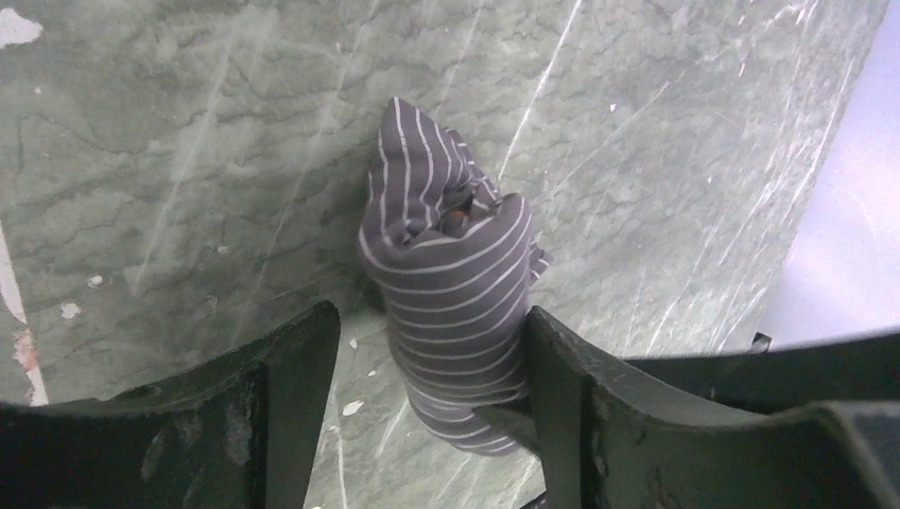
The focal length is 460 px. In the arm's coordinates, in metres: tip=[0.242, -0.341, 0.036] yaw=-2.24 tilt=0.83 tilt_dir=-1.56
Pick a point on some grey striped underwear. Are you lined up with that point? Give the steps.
Grey striped underwear: pixel (454, 264)
Where the gripper would land if lowered vertically: (430, 311)
Offset right in the image ≈ -0.008 m (measured in the arm's xy plane; from this camera angle, the point appears right of the landing spot)
Offset up in the image ≈ 0.026 m
Image right, in the arm's axes = (cos(yaw), sin(yaw)) = (cos(-2.24), sin(-2.24)) = (-0.620, -0.784)
Image up, in the arm's axes = (-sin(yaw), cos(yaw)) = (0.784, -0.620)
Move = offset right × image right + offset up × image up = -0.008 × (-0.620, -0.784) + 0.026 × (0.784, -0.620) = (0.025, -0.010) m
New position = tip + move = (0.242, -0.341) + (0.025, -0.010) = (0.267, -0.351) m
Length of the move = √(0.025² + (-0.010)²) = 0.027 m
Lined up (within 0.02 m)? 0.027 ≥ 0.02, so no
